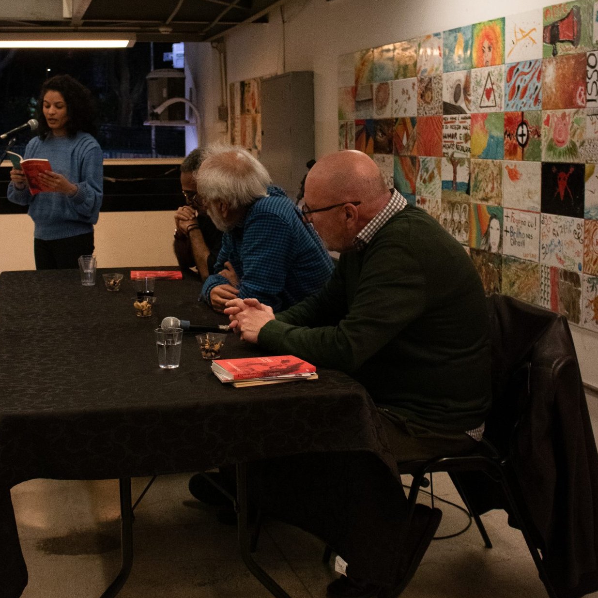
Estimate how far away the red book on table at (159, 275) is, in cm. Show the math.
Edge pixels: (129, 274), (182, 275)
True size ≈ 24.9 cm
Size in pixels = √((182 − 129)² + (275 − 274)²) = 53 px
Focal length ≈ 850 px
Distance from the camera = focal length × true size ÷ size in pixels = 850 × 24.9 ÷ 53 = 399.3 cm
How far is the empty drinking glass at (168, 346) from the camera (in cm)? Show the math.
Edge pixels: (168, 329), (168, 369)
True size ≈ 11.5 cm
Size in pixels = 369 − 329 = 40 px
Distance from the camera = focal length × true size ÷ size in pixels = 850 × 11.5 ÷ 40 = 244.4 cm
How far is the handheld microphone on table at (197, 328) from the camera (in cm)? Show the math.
Edge pixels: (161, 321), (230, 331)
True size ≈ 23.2 cm
Size in pixels = √((230 − 161)² + (331 − 321)²) = 70 px
Distance from the camera = focal length × true size ÷ size in pixels = 850 × 23.2 ÷ 70 = 281.7 cm
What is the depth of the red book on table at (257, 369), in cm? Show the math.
Edge pixels: (213, 373), (315, 367)
True size ≈ 27.6 cm
Size in pixels = √((315 − 213)² + (373 − 367)²) = 102 px
Distance from the camera = focal length × true size ÷ size in pixels = 850 × 27.6 ÷ 102 = 230.0 cm
